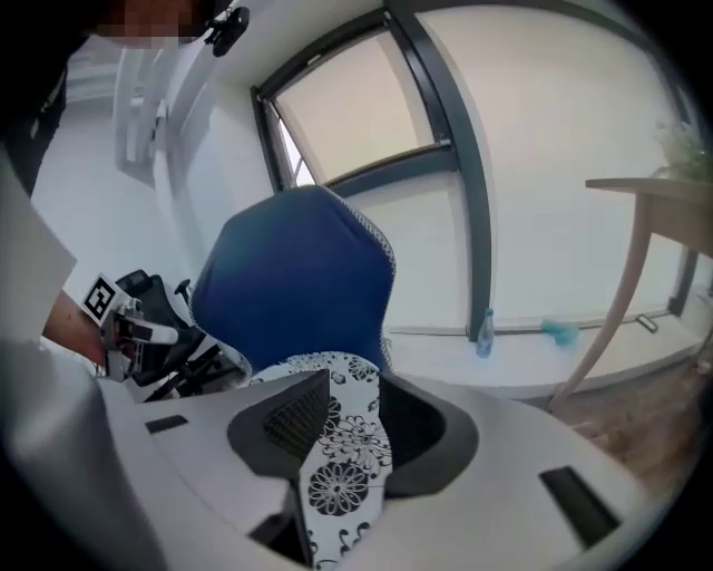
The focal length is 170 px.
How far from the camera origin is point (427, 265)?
73.6 cm

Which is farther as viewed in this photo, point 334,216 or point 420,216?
point 420,216

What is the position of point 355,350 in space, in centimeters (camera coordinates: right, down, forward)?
(-0.3, 13.5, 33.6)

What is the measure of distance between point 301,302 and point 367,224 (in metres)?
0.185

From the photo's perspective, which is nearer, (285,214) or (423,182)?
(285,214)

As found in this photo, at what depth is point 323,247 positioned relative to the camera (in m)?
0.283

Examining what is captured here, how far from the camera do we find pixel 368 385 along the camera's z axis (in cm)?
22.7

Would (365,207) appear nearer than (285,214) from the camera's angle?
No

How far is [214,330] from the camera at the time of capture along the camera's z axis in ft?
1.031

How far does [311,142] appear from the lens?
30.26 inches

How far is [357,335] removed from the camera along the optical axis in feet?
1.060

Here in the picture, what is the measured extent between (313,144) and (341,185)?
0.405m

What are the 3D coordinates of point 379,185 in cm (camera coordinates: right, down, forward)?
(9.1, -41.2, 63.2)

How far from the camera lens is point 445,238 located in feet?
2.128

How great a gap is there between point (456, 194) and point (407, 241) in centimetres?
28.4

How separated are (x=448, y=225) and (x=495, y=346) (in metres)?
0.583

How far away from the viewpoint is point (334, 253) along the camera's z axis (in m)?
0.279

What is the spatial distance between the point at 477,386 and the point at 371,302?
23.98 inches

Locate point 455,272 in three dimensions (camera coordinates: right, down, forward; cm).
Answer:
(43.5, -5.7, 68.6)

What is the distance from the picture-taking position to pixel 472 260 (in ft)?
1.934

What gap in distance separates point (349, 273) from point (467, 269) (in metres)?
0.618
